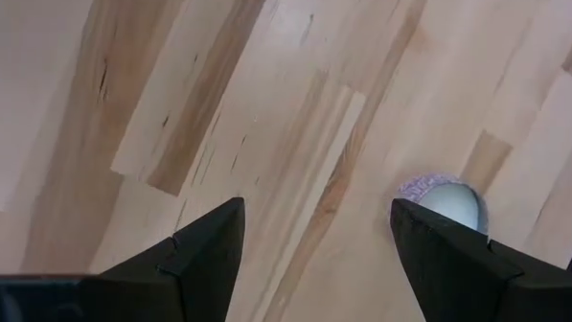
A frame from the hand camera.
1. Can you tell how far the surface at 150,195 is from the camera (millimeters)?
about 199 millimeters
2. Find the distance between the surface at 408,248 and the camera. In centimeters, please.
about 9.1 centimeters
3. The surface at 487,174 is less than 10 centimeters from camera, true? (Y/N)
N
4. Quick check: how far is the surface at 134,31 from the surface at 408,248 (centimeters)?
about 18.8 centimeters
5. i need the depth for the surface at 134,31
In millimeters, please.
about 185 millimeters
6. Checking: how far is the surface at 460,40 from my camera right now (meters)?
about 0.219 meters
